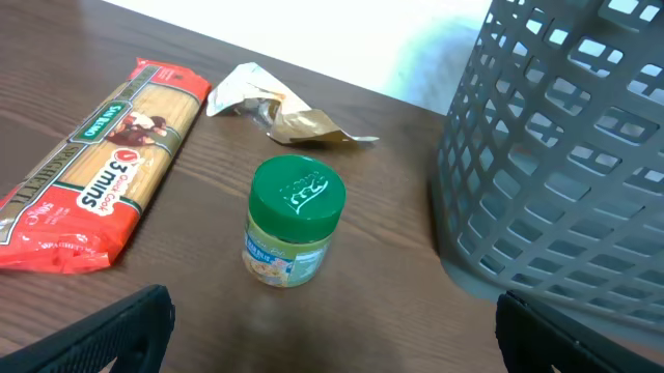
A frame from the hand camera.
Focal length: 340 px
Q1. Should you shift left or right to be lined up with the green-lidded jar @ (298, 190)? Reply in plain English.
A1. With respect to the fingers, the green-lidded jar is located on the left.

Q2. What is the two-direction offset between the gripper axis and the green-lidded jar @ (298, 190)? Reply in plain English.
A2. To center the green-lidded jar @ (298, 190) on the tool axis, the gripper moves 0.9 inches left and 1.2 inches down.

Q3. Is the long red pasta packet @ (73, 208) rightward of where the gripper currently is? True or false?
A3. False

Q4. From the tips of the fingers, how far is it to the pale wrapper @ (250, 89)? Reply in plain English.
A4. The straight-line distance between the gripper tips and the pale wrapper is 14.2 inches.

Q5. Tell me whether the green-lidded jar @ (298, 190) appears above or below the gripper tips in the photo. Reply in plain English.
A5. In the photo, the green-lidded jar @ (298, 190) is above the gripper tips.

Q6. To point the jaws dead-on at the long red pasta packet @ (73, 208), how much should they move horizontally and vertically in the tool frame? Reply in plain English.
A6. In the end effector's frame, pointing the fingers straight at the long red pasta packet @ (73, 208) calls for a shift of 7.2 inches left and 1.7 inches down.

